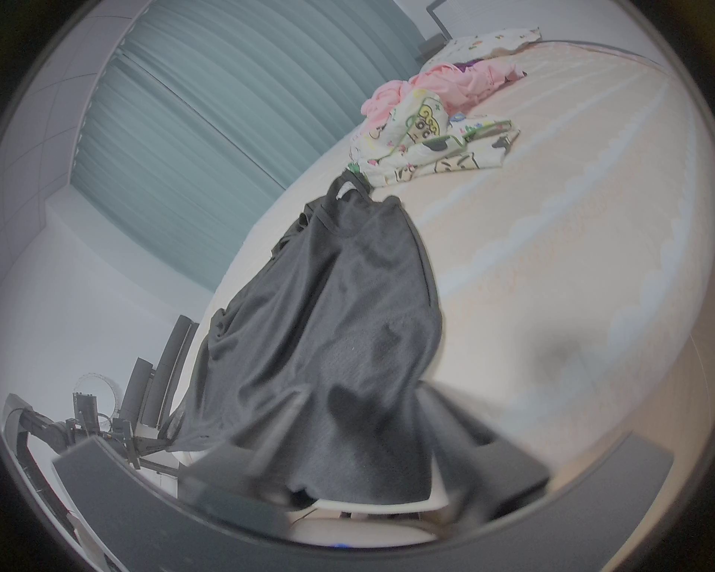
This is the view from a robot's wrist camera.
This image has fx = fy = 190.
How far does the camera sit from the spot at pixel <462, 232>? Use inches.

Roughly 4.8 in.

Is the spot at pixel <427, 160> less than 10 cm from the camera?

No

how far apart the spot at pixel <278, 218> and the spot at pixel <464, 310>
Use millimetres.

Estimated: 689 mm.

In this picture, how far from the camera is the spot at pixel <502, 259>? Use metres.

0.094 m, roughly.

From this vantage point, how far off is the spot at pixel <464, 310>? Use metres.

About 0.096 m from the camera.

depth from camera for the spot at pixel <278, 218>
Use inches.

Depth: 25.2 in.

